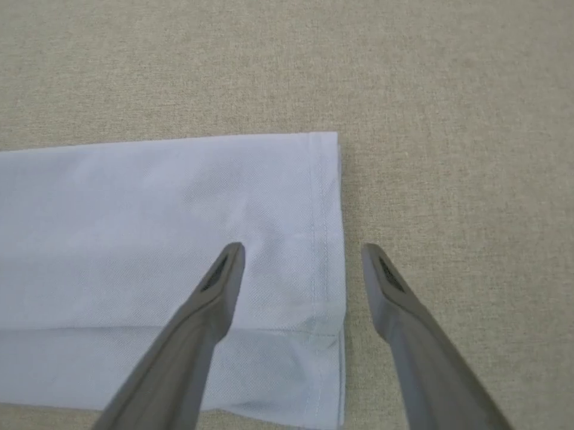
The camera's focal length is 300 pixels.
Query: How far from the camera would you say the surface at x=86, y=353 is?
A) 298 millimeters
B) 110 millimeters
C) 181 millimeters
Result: C)
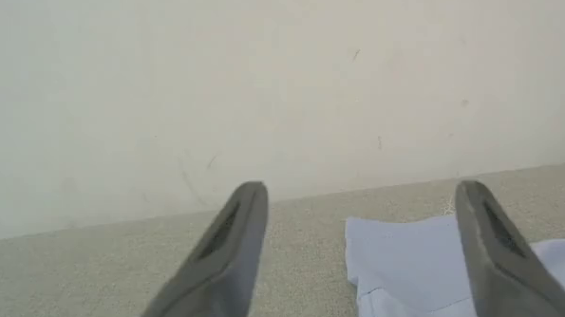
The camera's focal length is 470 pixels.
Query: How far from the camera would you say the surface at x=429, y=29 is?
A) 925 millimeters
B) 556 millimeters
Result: B)
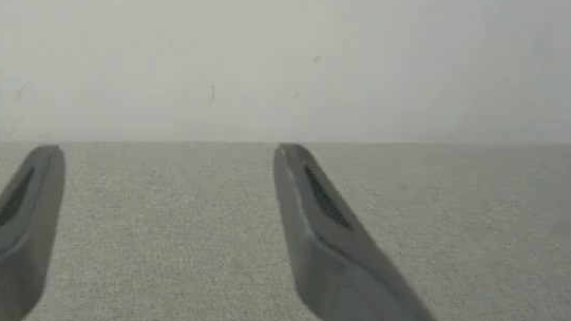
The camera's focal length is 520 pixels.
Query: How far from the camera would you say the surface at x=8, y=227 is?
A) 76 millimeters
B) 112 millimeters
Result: A)
